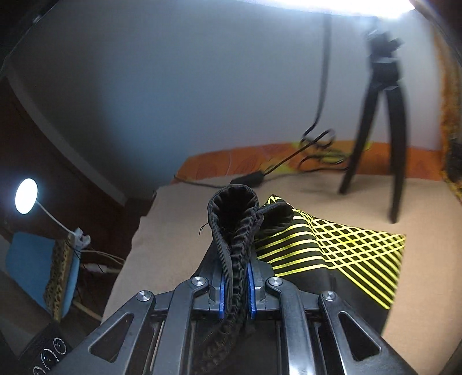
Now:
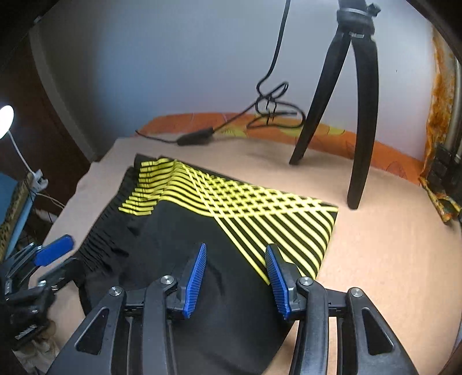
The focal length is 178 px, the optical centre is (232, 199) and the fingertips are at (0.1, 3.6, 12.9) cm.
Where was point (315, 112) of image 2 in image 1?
[358, 149]
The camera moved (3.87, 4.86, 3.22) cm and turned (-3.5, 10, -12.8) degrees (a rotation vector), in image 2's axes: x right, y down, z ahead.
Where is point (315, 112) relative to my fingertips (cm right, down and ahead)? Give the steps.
Same point in image 1: (358, 149)
Lens distortion: too large to triangulate
Depth by eye ≈ 14.0 cm
Right of the camera ≈ 7.8 cm
Down from the camera ≈ -8.2 cm
From the fingertips = (right, down, depth) − fingertips = (7.8, -8.2, 14.0) − (0.1, 3.6, 12.9) = (7.7, -11.8, 1.1) cm
Is that point where the fingertips would close? no
